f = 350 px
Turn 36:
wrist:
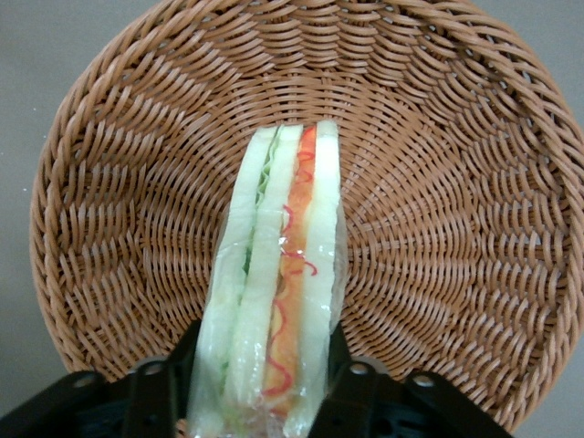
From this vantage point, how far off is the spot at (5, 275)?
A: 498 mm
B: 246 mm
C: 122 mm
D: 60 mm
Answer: B: 246 mm
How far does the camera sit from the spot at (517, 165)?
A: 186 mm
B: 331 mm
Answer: A: 186 mm
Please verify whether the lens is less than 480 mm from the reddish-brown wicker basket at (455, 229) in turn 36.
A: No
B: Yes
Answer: B: Yes
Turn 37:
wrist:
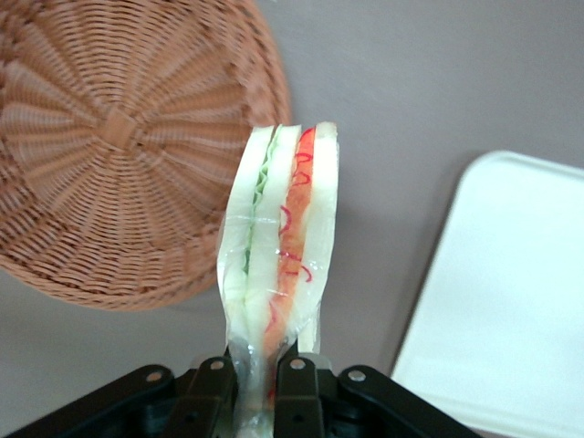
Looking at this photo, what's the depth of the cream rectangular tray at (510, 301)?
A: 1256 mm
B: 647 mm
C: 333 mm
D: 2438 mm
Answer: C: 333 mm
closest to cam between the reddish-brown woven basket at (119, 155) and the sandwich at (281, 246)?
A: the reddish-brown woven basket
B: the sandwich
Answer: B: the sandwich
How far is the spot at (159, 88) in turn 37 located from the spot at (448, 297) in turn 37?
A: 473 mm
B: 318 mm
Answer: B: 318 mm
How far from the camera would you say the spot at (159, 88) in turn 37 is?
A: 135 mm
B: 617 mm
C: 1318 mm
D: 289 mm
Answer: D: 289 mm
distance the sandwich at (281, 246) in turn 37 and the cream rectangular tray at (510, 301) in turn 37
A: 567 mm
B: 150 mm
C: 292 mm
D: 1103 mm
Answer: C: 292 mm
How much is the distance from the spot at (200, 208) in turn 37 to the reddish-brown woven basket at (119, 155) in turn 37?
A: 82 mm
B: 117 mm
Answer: A: 82 mm
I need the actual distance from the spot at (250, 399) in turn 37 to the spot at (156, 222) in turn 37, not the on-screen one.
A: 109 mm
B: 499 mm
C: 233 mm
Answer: C: 233 mm
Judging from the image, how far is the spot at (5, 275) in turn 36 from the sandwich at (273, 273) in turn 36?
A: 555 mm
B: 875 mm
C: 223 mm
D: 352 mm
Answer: C: 223 mm
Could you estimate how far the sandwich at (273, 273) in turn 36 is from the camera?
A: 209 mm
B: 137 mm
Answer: B: 137 mm
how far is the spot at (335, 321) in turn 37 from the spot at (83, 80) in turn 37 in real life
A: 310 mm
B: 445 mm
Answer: A: 310 mm
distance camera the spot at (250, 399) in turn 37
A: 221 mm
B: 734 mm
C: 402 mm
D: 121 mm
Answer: D: 121 mm
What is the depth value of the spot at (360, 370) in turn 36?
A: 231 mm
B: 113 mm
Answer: B: 113 mm
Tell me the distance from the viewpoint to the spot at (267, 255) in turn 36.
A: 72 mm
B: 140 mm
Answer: B: 140 mm
